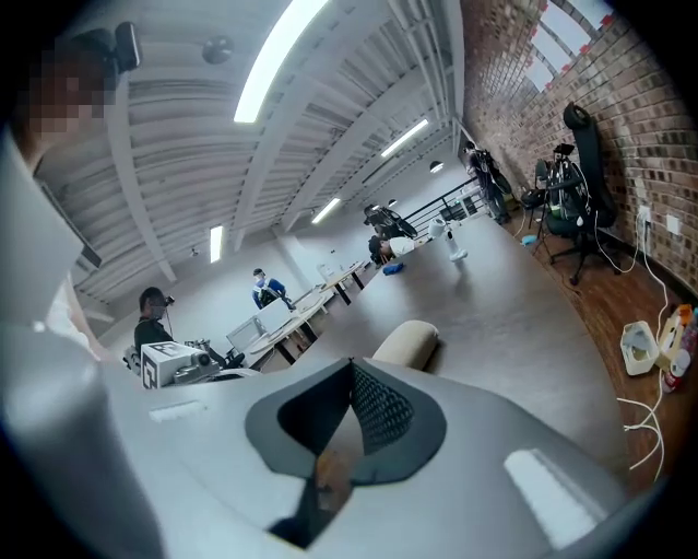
The distance separating the spot at (305, 247) and the case at (407, 341) is roughly 525 centimeters.
A straight line from the spot at (235, 193) to the spot at (224, 219) would be 75 centimeters long.
The range from the camera to the case at (407, 341) is 27 centimeters.
In this image, the depth of the spot at (314, 173) is roughly 339 centimeters.
From the spot at (294, 173) to the spot at (318, 228) it is 259 centimeters.
Looking through the camera, the spot at (318, 228) is about 563 centimeters away.
Along the optical axis, the spot at (305, 247) is offset behind the spot at (235, 193) by 272 centimeters.
Behind the spot at (258, 183), at a greater camera distance, sits the spot at (294, 173), by 82 centimeters.
